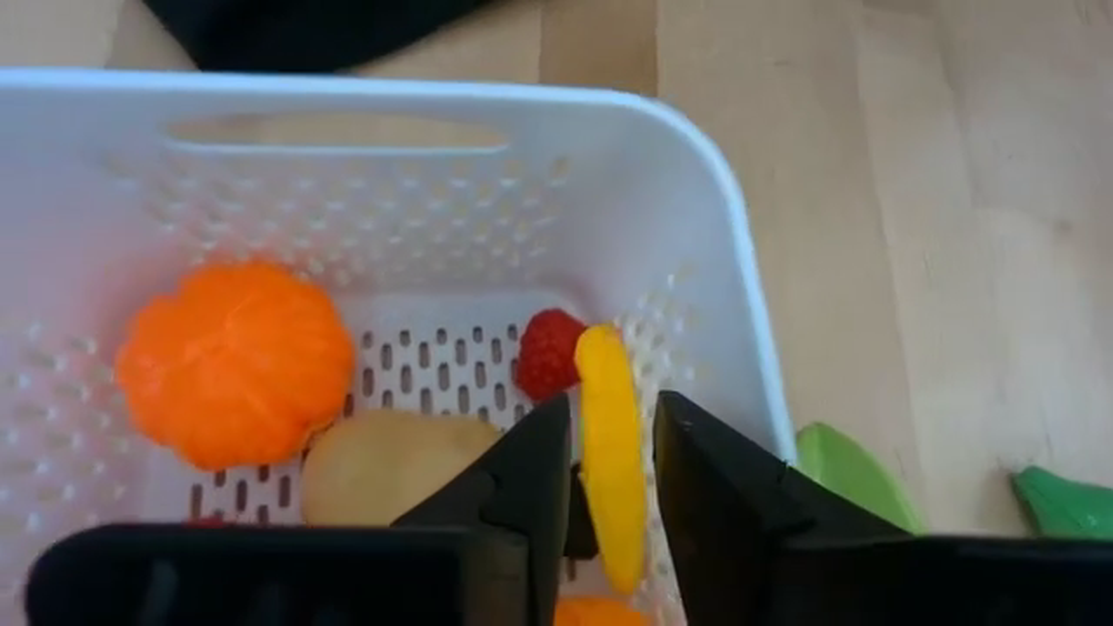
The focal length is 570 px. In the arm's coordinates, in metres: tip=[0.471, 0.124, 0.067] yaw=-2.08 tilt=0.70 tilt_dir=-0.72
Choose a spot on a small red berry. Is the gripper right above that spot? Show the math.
Small red berry: at (548, 353)
Going straight down, the gripper lands at: (584, 436)
Error right in the image ≈ -0.007 m
Error up in the image ≈ 0.025 m
Image right, in the arm's axes = (cos(yaw), sin(yaw)) = (cos(-2.08), sin(-2.08)) = (-0.487, -0.873)
Image up, in the arm's axes = (-sin(yaw), cos(yaw)) = (0.873, -0.487)
Move = error right · image right + error up · image up = -0.007 · (-0.487, -0.873) + 0.025 · (0.873, -0.487) = (0.025, -0.006) m
Target = tip + move = (0.471, 0.124) + (0.025, -0.006) = (0.496, 0.118) m
Distance to move = √(0.025² + (-0.006)²) = 0.026 m
Lined up (within 0.02 m)? 0.026 ≥ 0.02, so no
